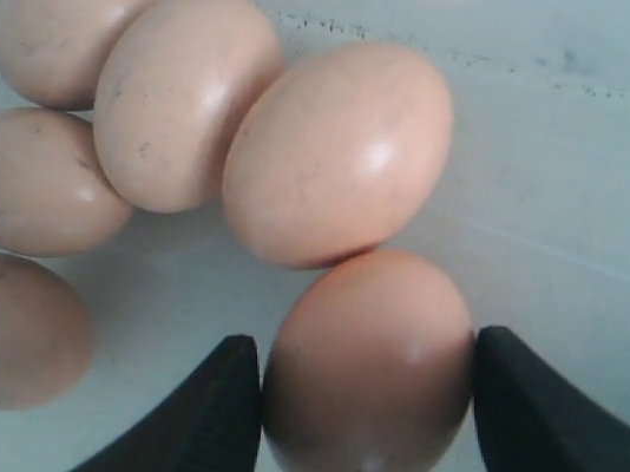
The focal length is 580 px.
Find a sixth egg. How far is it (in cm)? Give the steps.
Position in the image: (366, 379)
Edges: (265, 372), (471, 384)
Apparent size = sqrt((471 - 265)^2 + (384 - 372)^2) = 206 px
Actual size ≈ 3.9 cm
Distance = focal length * actual size / apparent size = 580 * 3.9 / 206 = 11.0 cm
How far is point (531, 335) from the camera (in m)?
0.142
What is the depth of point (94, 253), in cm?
19.5
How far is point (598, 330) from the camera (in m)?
0.137
